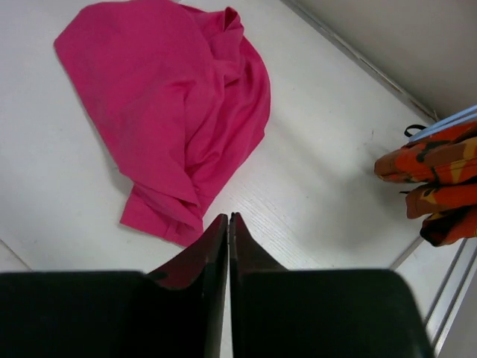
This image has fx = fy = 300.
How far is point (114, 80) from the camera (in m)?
0.476
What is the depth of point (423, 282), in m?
0.515
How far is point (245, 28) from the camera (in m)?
0.609
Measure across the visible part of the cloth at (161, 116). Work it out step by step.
Actual size ≈ 30.4 cm
Edges: (103, 139), (267, 76)
Apparent size = sqrt((267 - 103)^2 + (139 - 76)^2) = 176 px
